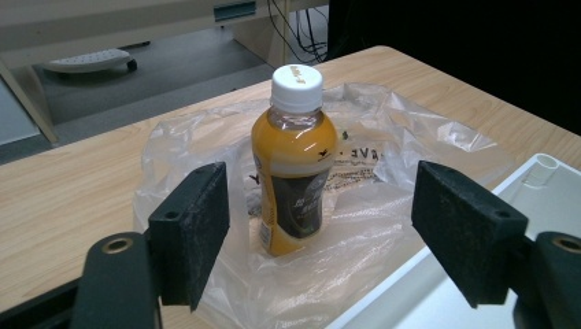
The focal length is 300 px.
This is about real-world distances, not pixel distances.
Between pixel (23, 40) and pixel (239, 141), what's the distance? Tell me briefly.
approx 118.1 cm
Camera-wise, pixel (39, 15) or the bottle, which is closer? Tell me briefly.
The bottle, it seems.
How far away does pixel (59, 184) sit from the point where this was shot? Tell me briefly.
Roughly 31.6 cm from the viewpoint.
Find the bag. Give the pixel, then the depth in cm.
(411, 137), 31.6 cm
